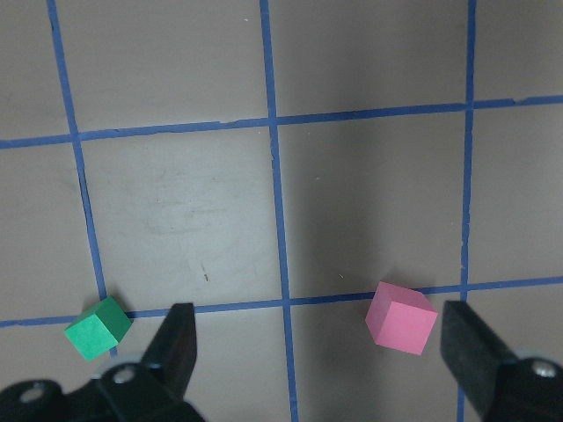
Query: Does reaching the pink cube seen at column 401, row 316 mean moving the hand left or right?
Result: Right.
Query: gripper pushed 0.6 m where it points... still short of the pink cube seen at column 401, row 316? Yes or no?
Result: No.
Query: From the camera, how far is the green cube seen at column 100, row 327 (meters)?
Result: 0.494 m.
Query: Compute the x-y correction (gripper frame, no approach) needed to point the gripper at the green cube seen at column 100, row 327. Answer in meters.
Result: 0.244 m left, 0.170 m down.
